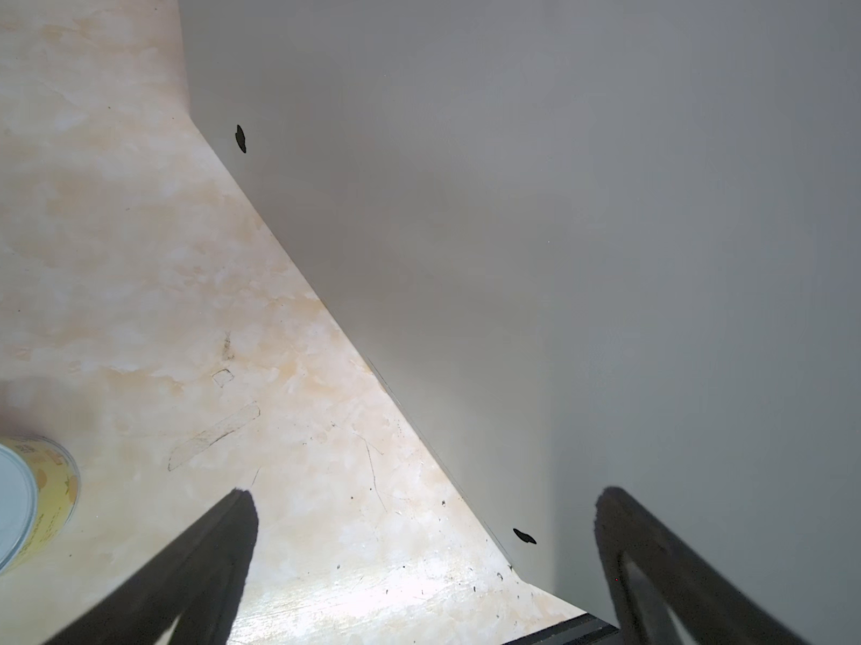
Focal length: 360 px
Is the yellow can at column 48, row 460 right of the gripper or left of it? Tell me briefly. Left for the yellow can at column 48, row 460.
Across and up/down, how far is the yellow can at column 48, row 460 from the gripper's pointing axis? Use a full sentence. It's 0.217 m left and 0.082 m down in the gripper's frame.
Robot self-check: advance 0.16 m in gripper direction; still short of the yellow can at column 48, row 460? No.
